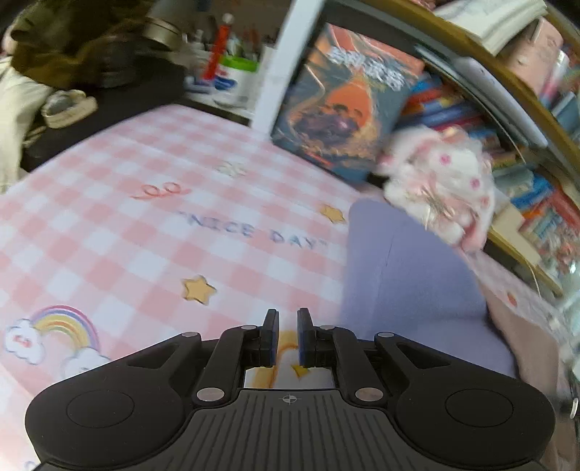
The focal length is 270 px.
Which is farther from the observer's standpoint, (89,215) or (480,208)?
(480,208)

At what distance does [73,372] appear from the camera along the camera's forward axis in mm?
115

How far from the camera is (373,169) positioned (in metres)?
0.411

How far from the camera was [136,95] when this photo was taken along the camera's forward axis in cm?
32.9

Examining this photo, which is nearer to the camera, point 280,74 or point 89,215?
point 89,215

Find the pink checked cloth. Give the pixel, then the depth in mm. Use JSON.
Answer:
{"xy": [145, 203], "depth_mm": 236}

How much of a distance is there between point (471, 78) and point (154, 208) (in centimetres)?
50.5

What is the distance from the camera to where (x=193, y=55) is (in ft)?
1.561

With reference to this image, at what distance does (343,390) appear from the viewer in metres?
0.063

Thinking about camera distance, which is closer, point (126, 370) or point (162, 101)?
point (126, 370)

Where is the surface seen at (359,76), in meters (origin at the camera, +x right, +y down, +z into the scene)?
(0.103, -0.260, 0.336)

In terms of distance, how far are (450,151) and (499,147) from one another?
22.9 centimetres

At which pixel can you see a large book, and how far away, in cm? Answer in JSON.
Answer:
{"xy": [344, 105], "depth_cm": 36.0}

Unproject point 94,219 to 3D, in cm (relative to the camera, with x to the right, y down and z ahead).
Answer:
(-17.9, -2.8, 19.9)

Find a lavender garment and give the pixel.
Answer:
(410, 275)

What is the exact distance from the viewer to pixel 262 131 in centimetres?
43.4

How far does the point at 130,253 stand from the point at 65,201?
0.348 ft

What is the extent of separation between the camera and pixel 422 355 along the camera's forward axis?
77 millimetres

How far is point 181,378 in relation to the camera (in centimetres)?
6.8

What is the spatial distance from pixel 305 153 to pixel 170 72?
12.04 inches
